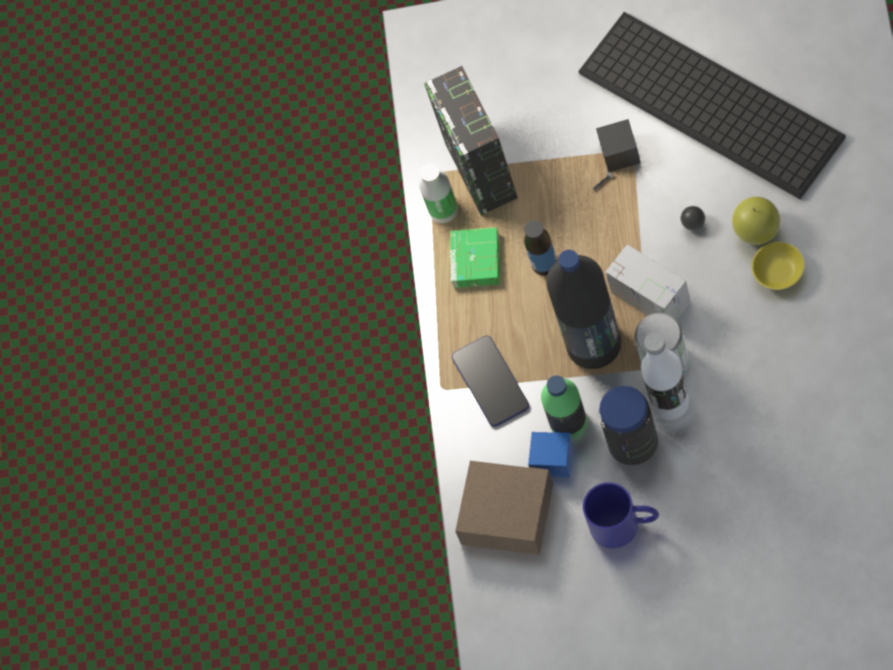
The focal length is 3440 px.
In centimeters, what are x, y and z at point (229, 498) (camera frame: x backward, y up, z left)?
(-622.7, -29.6, 39.2)

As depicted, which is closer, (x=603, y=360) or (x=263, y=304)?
(x=603, y=360)

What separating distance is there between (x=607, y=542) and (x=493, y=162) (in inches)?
24.88

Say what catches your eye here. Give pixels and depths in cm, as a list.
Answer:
- phone (490, 381): 540.3 cm
- jar (628, 425): 519.0 cm

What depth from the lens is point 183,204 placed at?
649.3cm

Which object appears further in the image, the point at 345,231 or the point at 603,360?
the point at 345,231

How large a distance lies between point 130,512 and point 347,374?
46.7 centimetres

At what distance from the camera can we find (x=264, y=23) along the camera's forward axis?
662.8 cm

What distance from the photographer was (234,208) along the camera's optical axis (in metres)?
6.47

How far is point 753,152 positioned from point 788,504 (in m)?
0.60

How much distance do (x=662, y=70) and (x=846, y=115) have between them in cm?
30.8

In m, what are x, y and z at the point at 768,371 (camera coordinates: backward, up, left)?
(-5.344, -0.056, -0.500)

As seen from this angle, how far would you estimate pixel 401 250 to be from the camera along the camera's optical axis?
6378 mm

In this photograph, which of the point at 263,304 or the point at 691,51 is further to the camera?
the point at 263,304

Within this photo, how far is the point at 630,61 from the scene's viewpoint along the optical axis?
5.59 metres

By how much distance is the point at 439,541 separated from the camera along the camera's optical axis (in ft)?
20.10

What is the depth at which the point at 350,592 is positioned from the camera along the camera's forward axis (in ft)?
20.06

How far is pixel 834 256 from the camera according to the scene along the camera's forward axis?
5.41 m
